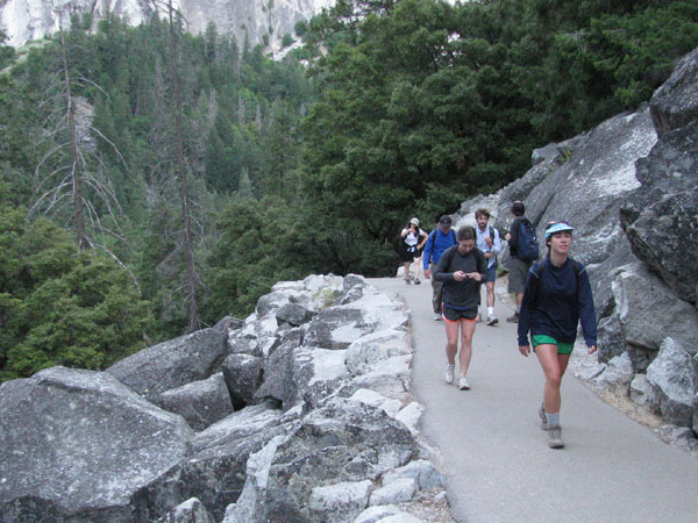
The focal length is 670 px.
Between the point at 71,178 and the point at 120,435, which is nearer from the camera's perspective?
the point at 120,435

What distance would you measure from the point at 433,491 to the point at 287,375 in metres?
4.99

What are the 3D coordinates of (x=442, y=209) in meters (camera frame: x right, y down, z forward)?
(3.22, -1.78, 22.86)

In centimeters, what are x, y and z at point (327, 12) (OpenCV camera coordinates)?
(-99, -1157, 3098)

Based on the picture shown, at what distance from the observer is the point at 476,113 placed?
2335cm

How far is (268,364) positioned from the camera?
11.1m

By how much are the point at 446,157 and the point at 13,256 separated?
1363 centimetres

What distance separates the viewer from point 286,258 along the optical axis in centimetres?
2902

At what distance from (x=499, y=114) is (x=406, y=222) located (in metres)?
5.16

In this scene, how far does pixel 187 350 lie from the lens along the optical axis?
12.5 meters

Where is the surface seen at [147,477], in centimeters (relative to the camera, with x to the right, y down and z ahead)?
(-271, 290, 906)

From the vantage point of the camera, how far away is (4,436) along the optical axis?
31.9ft

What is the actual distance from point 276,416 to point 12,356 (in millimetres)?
10425

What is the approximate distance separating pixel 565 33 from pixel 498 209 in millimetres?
4738

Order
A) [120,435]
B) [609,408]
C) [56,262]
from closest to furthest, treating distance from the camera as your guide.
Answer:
[609,408], [120,435], [56,262]

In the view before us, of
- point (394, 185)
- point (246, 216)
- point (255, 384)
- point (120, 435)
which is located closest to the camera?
point (120, 435)

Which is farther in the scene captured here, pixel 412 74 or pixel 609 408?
pixel 412 74

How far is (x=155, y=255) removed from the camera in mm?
36403

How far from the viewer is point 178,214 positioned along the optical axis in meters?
26.5

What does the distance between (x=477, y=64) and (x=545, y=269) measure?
20.3 meters

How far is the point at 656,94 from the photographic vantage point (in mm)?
9010

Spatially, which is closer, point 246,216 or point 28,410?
point 28,410

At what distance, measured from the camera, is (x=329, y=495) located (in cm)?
480
